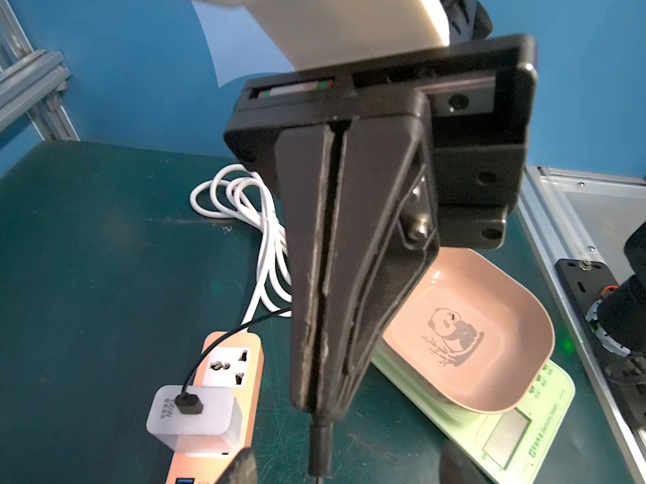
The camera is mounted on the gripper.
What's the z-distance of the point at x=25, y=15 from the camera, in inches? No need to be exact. It's about 18 in away.
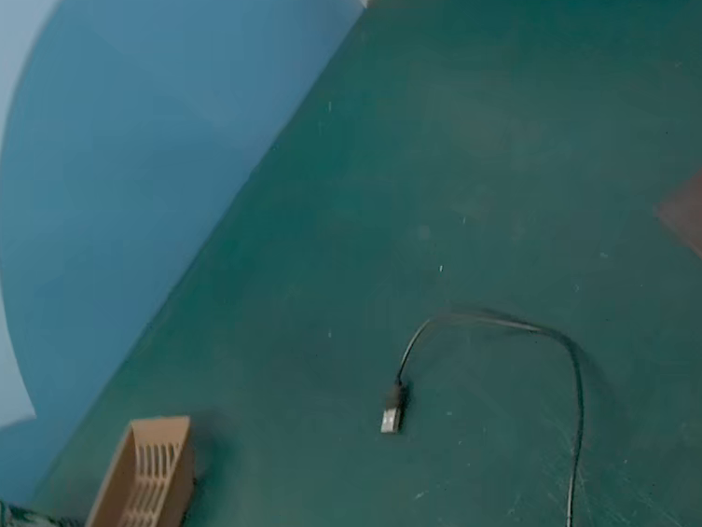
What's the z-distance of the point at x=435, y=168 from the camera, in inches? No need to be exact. It's about 19 in away.
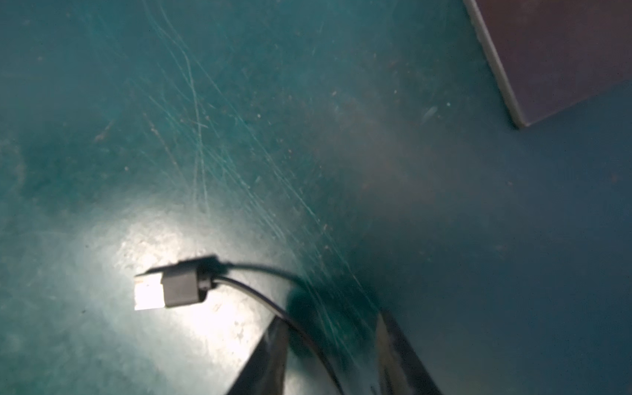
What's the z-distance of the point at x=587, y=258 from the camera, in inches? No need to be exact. It's about 4 in away.
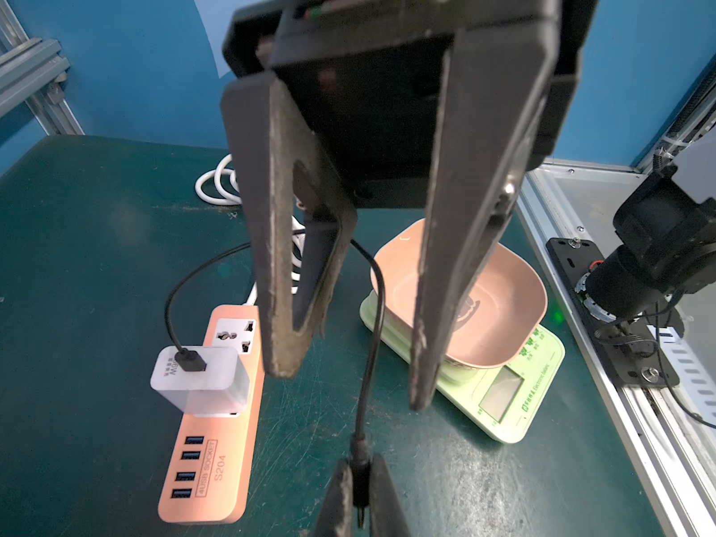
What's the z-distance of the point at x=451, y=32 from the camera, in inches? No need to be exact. It's about 3 in away.
